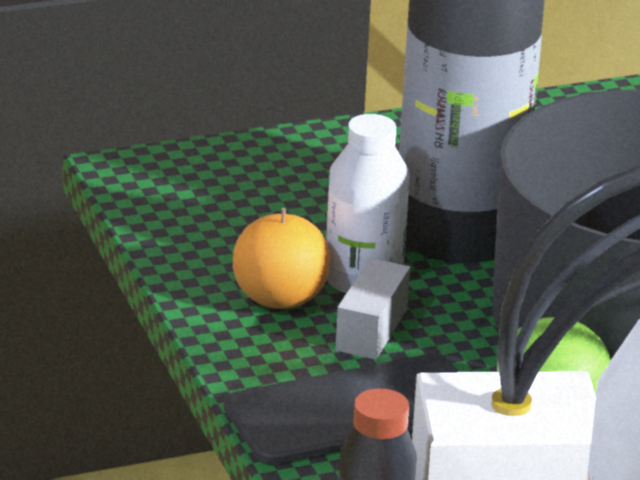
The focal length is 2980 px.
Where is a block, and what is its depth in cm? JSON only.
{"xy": [372, 308], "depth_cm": 187.2}
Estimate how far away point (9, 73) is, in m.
2.995
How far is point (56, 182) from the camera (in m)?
3.080
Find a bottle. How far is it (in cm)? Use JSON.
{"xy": [366, 201], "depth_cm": 190.8}
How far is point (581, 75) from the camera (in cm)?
414.9
